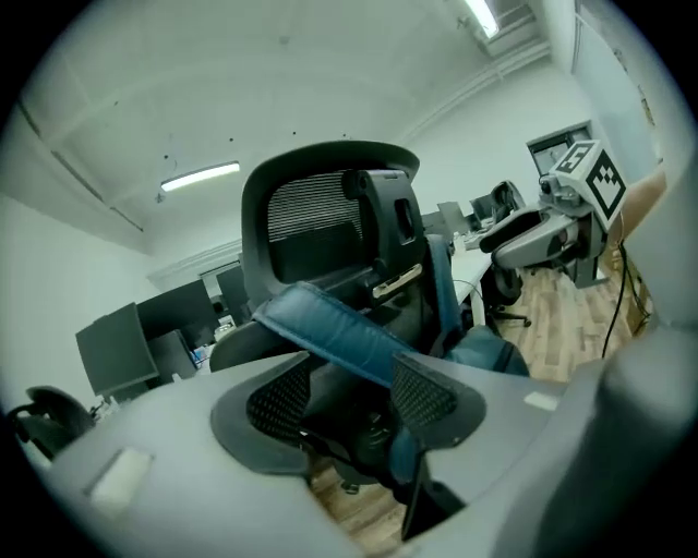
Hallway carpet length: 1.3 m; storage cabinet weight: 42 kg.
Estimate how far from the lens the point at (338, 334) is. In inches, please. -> Approx. 7 in
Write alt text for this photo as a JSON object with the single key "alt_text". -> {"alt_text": "Fisheye view from a gripper facing an office chair with a blue strap across it, with desks and monitors in the background."}
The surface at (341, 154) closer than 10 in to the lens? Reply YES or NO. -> YES
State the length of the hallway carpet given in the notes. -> The hallway carpet is 1.3 m long.
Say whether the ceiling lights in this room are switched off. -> No, they are on.
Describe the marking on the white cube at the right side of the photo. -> Black-and-white square fiducial markers
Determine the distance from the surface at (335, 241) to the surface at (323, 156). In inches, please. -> Approx. 4 in
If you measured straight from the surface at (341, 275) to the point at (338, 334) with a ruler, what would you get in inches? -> Approx. 3 in
